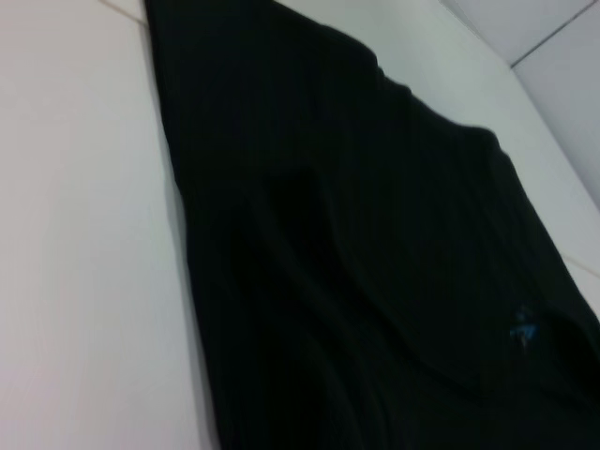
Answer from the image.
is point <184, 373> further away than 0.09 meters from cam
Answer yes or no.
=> yes
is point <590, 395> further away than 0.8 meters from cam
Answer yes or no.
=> no
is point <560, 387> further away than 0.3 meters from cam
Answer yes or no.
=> yes
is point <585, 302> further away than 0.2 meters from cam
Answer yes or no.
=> yes
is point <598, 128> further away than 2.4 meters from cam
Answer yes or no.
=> no
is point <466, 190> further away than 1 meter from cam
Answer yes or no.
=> no
